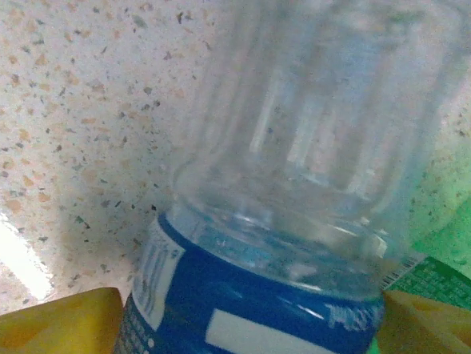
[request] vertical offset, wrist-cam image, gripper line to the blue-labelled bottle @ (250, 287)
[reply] up by 2.7 centimetres
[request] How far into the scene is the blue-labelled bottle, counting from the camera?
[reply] 6.2 centimetres
